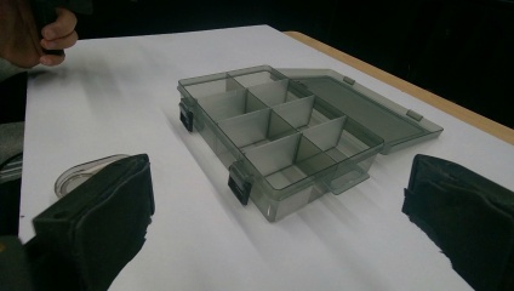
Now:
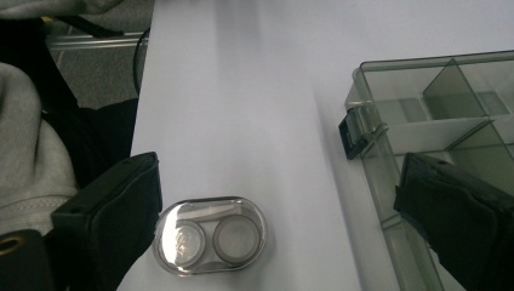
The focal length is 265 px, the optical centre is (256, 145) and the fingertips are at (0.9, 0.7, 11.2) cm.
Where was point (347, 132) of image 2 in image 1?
[183, 117]
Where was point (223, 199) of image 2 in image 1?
[106, 158]
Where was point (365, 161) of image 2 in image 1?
[201, 132]
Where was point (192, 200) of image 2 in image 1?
[83, 164]
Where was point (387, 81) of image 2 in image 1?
[200, 91]
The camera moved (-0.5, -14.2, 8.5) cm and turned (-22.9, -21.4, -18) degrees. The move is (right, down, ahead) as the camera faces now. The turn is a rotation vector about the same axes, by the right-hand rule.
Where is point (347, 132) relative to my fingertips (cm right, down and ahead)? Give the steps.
Same point in image 1: (183, 117)
Lens distortion: small
With the camera's turn undone = (183, 117) rotated by (22.9, 21.4, 18) degrees = (313, -7)
Parallax in y = -7 - 132 = -139 px
Pixels from centre = -7 - 145 = -152 px
Depth = (focal length × move down - pixels from centre × move ahead) / parallax = (265 × (-14.2) - (-152) × 8.5) / (-139) = (-3763 - (-1292)) / (-139) = -2471 / (-139) = 17.8 cm
Right of the camera = (x - centre x) × depth / focal length = (347 - 256) × 17.8 / 265 = 6.1 cm
Down from the camera = (y - centre y) × depth / focal length = (132 - 145) × 17.8 / 265 = -0.9 cm
From the fingertips = (right, down, depth) - fingertips = (6.1, -0.9, 17.8) - (0.9, 0.7, 11.2) = (5.2, -1.6, 6.6) cm
Between the fingers? no
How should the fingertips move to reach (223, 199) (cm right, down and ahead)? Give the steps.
Same point in image 1: (106, 158)
Lens distortion: small
With the camera's turn undone = (106, 158) rotated by (22.9, 21.4, 18) degrees = (230, 22)
Parallax in y = 22 - 199 = -177 px
Pixels from centre = 22 - 145 = -123 px
Depth = (focal length × move down - pixels from centre × move ahead) / parallax = (265 × (-14.2) - (-123) × 8.5) / (-177) = (-3763 - (-1045.5)) / (-177) = -2717.5 / (-177) = 15.4 cm
Right of the camera = (x - centre x) × depth / focal length = (223 - 256) × 15.4 / 265 = -1.9 cm
Down from the camera = (y - centre y) × depth / focal length = (199 - 145) × 15.4 / 265 = 3.1 cm
From the fingertips = (right, down, depth) - fingertips = (-1.9, 3.1, 15.4) - (0.9, 0.7, 11.2) = (-2.8, 2.4, 4.2) cm
Between the fingers? no
